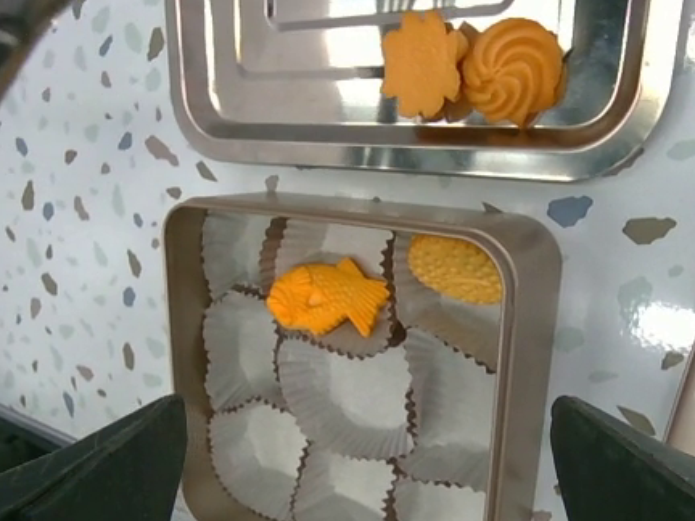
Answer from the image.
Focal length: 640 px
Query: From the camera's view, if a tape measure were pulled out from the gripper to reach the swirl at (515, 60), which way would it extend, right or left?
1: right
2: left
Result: 1: right
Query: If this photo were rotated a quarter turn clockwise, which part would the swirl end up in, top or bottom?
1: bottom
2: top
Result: 1: bottom
